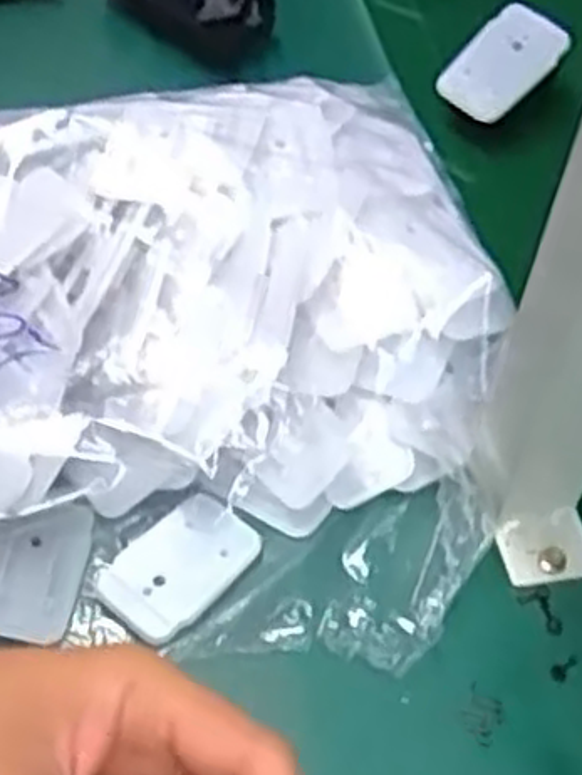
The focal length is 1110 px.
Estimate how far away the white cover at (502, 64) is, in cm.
61.4
